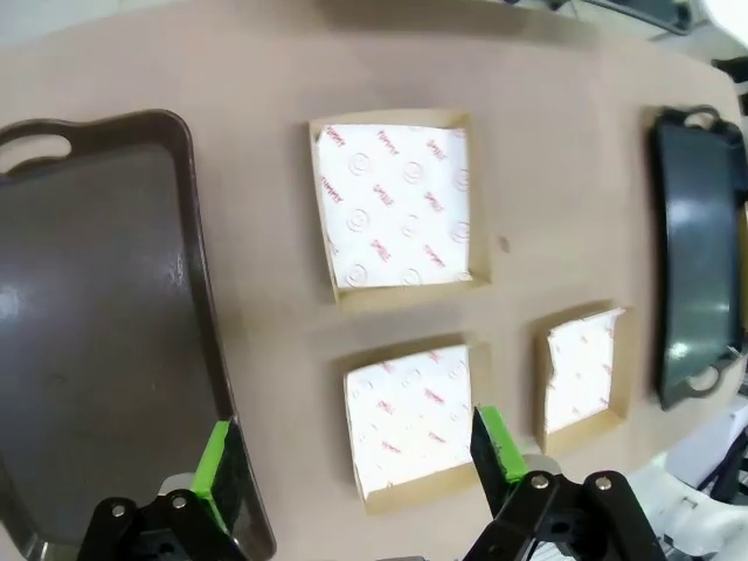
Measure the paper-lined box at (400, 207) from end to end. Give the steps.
True size ≈ 15.8 cm
Edge pixels: (389, 111), (412, 304)
Size in the image = √((412 − 389)² + (304 − 111)²) = 194 px
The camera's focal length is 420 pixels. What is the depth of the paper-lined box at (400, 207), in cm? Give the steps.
Depth = focal length × true size ÷ size in the image = 420 × 15.8 ÷ 194 = 34.2 cm
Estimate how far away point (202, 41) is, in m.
0.279
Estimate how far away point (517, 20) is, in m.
0.349
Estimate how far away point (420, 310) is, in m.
0.360
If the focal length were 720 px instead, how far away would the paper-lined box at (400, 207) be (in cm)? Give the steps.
Depth = focal length × true size ÷ size in the image = 720 × 15.8 ÷ 194 = 58.6 cm
